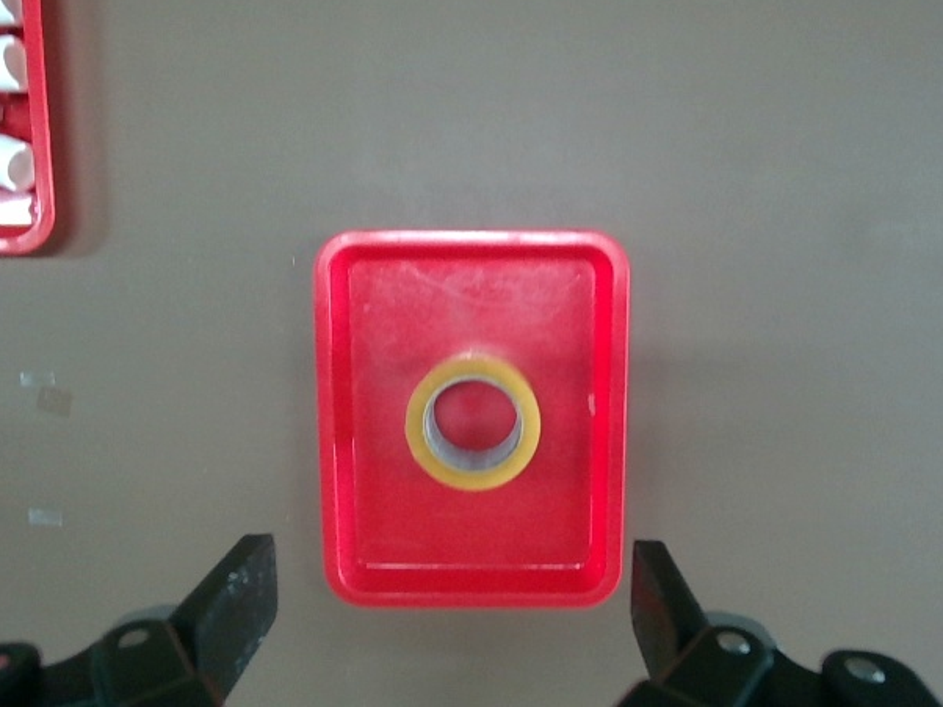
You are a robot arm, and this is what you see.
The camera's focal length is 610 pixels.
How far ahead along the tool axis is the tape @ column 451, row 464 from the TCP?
0.34 meters

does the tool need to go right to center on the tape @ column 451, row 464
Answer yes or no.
no

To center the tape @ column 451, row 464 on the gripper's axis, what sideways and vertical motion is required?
0.03 meters left, 0.09 meters down

